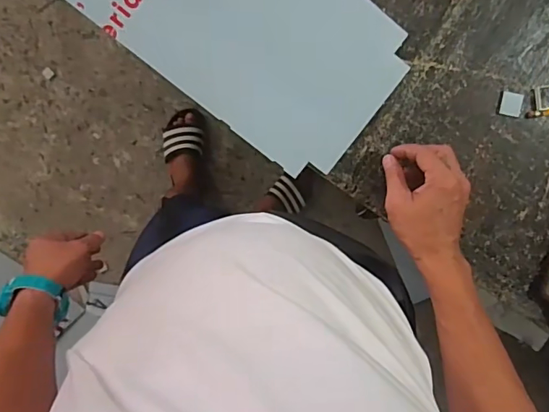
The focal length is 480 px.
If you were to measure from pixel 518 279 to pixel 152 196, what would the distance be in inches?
42.58

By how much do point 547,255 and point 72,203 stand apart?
1.261m

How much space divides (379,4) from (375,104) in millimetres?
108

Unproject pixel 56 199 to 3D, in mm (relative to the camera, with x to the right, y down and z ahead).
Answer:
(-601, -16, 1426)

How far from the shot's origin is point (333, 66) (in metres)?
0.555

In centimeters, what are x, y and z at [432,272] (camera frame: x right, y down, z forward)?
(15.8, 6.6, 45.1)

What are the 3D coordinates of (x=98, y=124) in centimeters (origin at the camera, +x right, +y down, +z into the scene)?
(-47.2, -22.2, 139.0)

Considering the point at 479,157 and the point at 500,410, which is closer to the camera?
the point at 500,410

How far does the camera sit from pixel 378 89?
0.536 meters

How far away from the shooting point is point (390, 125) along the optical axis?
537 mm

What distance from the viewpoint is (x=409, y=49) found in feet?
1.727

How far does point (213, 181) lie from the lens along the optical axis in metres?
1.377

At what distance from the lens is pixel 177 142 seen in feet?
4.457

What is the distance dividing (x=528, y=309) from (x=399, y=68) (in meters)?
0.336

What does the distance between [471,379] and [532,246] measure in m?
0.218

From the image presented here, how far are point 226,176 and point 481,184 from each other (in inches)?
35.98

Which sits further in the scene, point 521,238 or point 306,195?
point 306,195

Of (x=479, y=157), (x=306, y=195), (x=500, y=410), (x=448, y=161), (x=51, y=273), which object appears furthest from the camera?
(x=306, y=195)

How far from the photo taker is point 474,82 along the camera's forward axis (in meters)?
0.525

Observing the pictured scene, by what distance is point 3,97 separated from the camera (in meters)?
1.393

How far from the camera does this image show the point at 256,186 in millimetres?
1370

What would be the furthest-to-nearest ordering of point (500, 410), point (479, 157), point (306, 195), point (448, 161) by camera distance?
point (306, 195) > point (479, 157) > point (448, 161) > point (500, 410)

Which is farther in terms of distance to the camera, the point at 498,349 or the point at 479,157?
the point at 479,157
